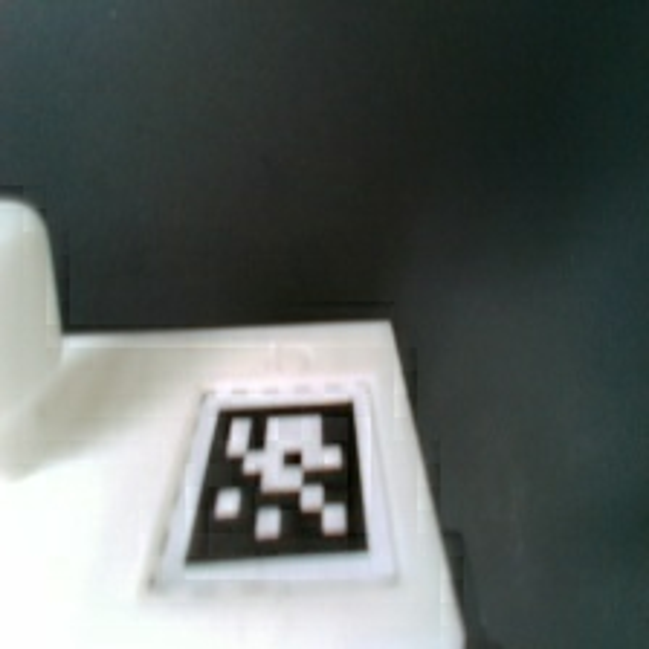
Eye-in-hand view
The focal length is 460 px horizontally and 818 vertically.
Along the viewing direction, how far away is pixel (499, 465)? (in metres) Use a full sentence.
The distance from the camera to pixel (499, 465) comes out to 0.115 m.
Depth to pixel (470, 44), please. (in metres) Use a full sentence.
The estimated depth of pixel (470, 44) from the camera is 0.098 m.
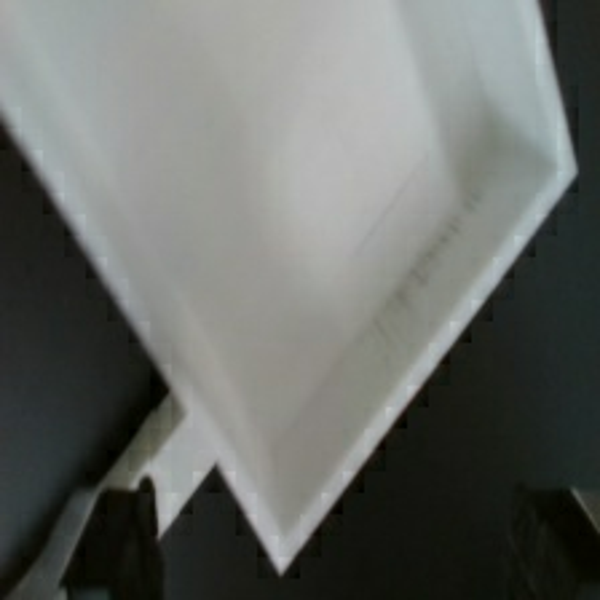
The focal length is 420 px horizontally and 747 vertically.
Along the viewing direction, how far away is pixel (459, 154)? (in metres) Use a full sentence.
The distance from the camera to pixel (459, 154) comes out to 0.127 m.
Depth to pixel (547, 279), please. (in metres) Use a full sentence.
The estimated depth of pixel (547, 279) from the camera is 0.268 m.
